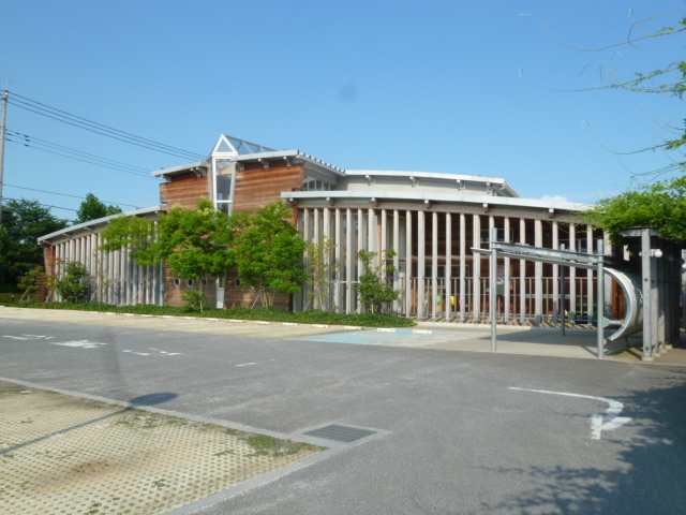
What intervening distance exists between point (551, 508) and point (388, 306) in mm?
20398

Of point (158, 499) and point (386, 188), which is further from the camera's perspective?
point (386, 188)

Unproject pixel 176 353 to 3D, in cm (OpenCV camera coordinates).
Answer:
(-412, 237, 1323)

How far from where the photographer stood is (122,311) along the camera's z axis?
103ft

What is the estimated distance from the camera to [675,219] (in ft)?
37.4

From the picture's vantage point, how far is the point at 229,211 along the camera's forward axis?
1186 inches

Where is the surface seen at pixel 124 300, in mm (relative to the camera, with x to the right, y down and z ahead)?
(-14484, 2883, 35500)

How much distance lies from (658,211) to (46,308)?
120ft

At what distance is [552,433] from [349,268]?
19540 mm

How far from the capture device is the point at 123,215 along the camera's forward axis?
111 feet

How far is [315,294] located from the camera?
1031 inches

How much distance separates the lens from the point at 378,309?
2395cm

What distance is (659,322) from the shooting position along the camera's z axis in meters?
13.3

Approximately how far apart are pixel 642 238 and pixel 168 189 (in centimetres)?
2782

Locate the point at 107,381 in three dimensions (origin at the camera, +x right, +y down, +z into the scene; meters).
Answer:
(-4.12, 2.17, 9.35)

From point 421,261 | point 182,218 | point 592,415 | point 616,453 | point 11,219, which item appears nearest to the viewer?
point 616,453

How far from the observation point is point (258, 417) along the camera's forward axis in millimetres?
6895

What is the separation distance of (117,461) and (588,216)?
12.8 meters

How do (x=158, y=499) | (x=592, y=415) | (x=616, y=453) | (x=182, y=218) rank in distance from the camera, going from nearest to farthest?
(x=158, y=499)
(x=616, y=453)
(x=592, y=415)
(x=182, y=218)

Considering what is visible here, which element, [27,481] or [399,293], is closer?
[27,481]

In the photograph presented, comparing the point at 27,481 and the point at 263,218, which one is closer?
the point at 27,481

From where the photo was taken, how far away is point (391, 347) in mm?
14914

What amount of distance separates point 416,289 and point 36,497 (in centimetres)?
2179
